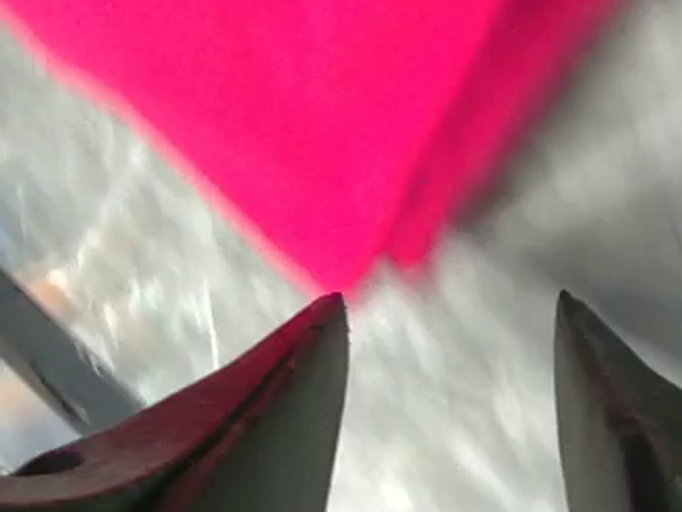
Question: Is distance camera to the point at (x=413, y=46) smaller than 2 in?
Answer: Nope

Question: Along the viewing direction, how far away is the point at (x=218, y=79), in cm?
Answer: Approximately 16.2 cm.

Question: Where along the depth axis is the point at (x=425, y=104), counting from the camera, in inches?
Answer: The point at (x=425, y=104) sits about 5.3 in away.

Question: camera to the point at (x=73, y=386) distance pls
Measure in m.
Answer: The camera is 0.472 m from the point at (x=73, y=386).

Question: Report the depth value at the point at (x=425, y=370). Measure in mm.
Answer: The depth is 203 mm.

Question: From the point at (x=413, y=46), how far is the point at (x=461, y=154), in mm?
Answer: 21 mm

